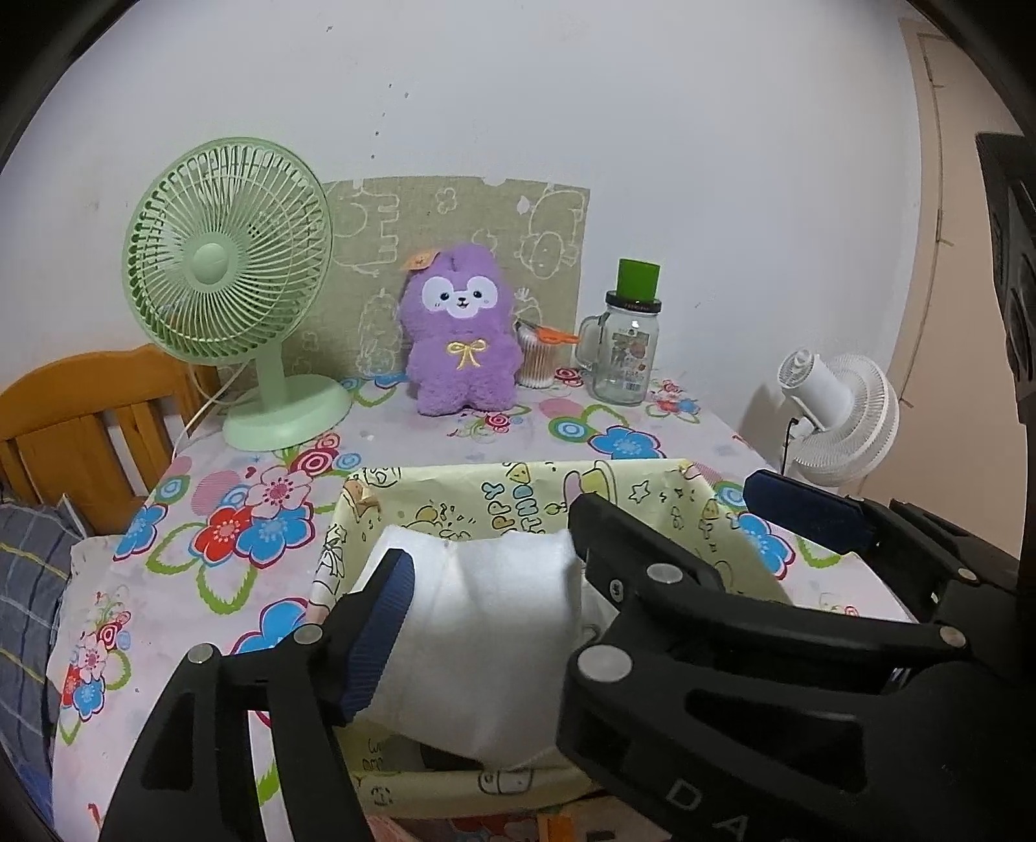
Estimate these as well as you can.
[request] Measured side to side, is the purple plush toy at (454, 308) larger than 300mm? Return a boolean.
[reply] False
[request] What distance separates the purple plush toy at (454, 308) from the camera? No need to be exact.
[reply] 43cm, roughly.
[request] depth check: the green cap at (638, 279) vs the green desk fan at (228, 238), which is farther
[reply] That would be the green cap.
